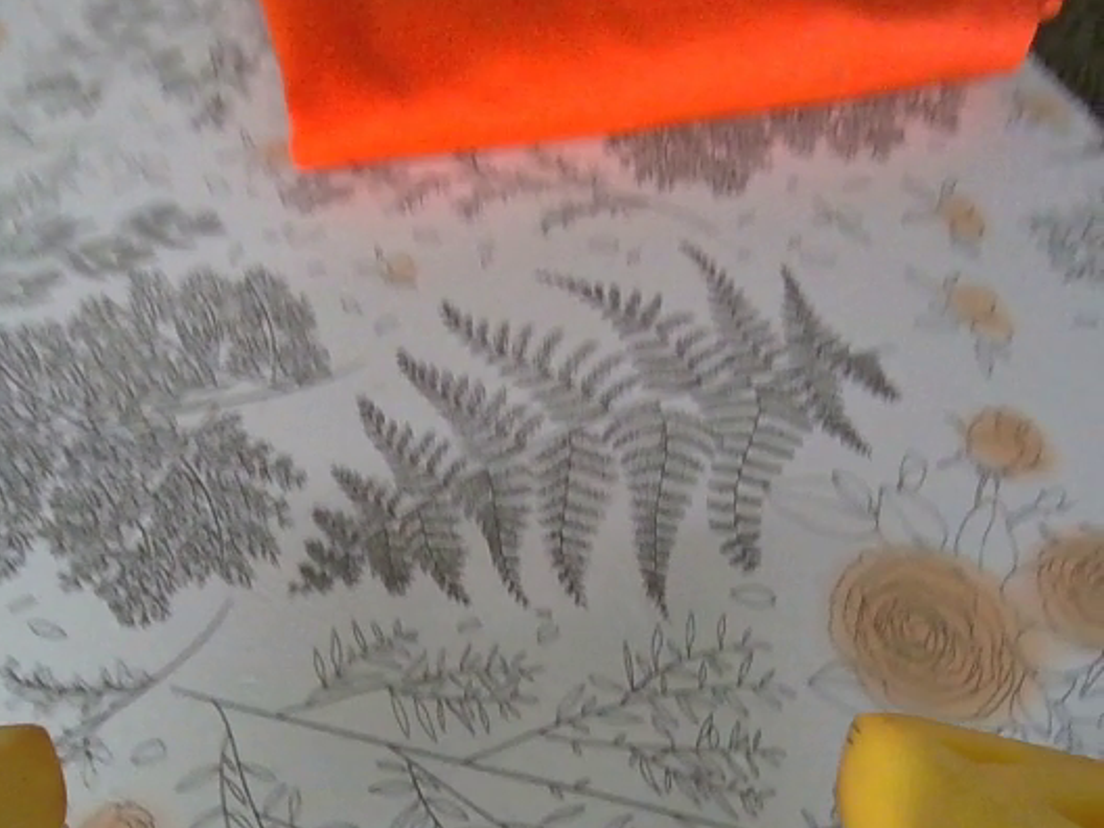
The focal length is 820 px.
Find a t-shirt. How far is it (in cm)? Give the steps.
Location: (645, 38)
Endpoints: (279, 61), (1021, 61)
Apparent size = 1021 - 279 = 742 px
Physical size ~ 22.9 cm
Distance from the camera = focal length * physical size / apparent size = 820 * 22.9 / 742 = 25.3 cm
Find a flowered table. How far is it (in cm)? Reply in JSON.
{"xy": [561, 477], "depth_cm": 19.7}
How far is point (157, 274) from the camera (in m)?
0.238
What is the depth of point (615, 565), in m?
0.185
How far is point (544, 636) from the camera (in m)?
0.177
